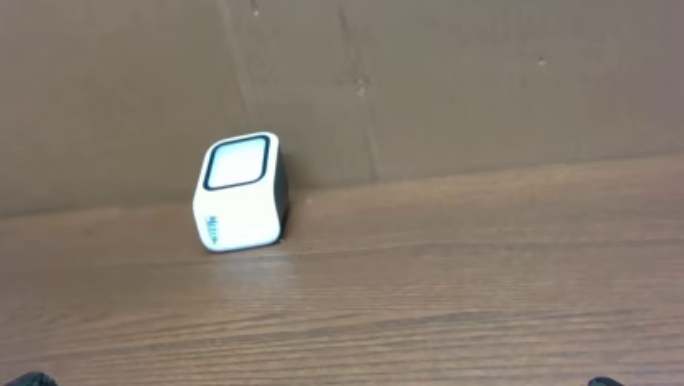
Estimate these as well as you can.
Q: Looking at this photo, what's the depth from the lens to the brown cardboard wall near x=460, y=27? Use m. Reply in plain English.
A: The brown cardboard wall near x=460, y=27 sits 0.555 m from the camera.
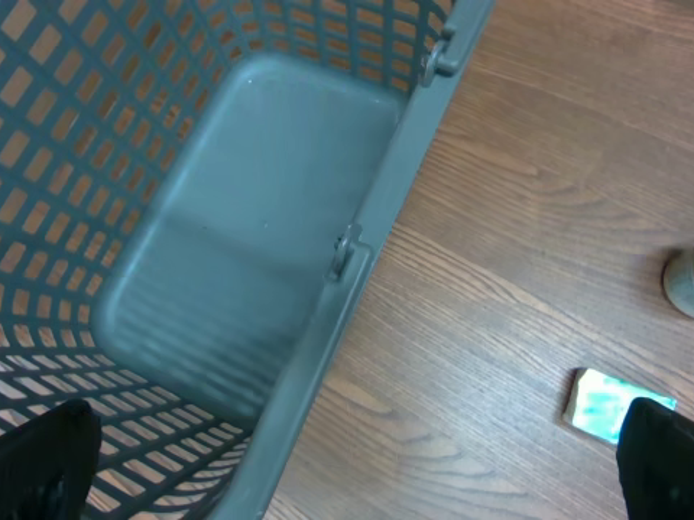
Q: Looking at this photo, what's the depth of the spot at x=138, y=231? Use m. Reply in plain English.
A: The spot at x=138, y=231 sits 0.469 m from the camera.
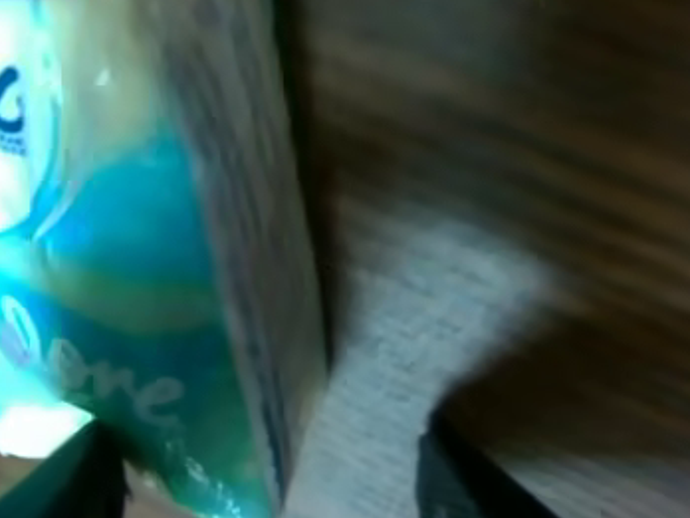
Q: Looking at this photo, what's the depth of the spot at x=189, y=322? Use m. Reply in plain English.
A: The spot at x=189, y=322 sits 0.067 m from the camera.
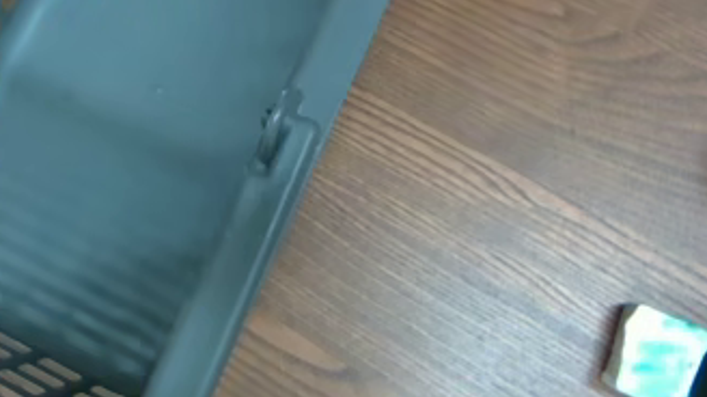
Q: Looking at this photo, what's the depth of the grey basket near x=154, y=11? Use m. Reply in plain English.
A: The grey basket near x=154, y=11 sits 0.464 m from the camera.
